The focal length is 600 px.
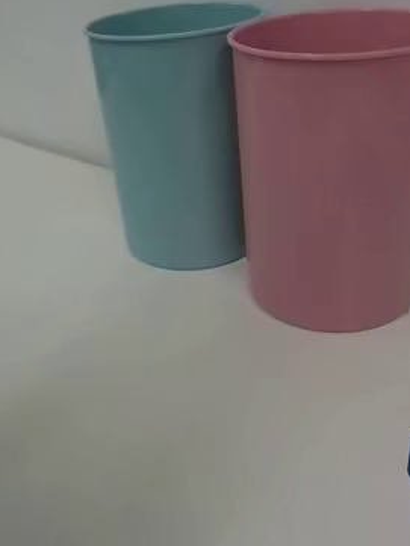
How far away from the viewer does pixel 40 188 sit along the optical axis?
2.596ft

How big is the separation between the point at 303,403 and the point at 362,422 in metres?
0.043

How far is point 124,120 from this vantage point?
0.523 m

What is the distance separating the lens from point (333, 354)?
18.45 inches

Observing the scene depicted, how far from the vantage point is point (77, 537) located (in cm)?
34.5

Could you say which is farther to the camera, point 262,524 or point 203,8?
point 203,8

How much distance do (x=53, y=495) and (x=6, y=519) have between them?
31 millimetres

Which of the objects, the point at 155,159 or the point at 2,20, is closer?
the point at 155,159

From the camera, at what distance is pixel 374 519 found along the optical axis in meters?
0.343

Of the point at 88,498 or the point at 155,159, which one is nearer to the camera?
the point at 88,498

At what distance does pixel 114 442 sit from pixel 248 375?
0.114 meters

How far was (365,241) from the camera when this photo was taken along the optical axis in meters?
0.448

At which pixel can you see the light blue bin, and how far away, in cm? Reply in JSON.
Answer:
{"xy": [170, 138], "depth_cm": 51.5}

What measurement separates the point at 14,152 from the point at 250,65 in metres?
0.603

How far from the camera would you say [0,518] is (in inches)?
14.14

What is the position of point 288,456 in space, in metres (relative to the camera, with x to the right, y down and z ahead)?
(0.054, 0.119, 0.387)

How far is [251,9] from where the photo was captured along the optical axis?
55.6 cm

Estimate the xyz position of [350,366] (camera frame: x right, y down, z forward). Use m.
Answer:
(0.110, 0.072, 0.456)
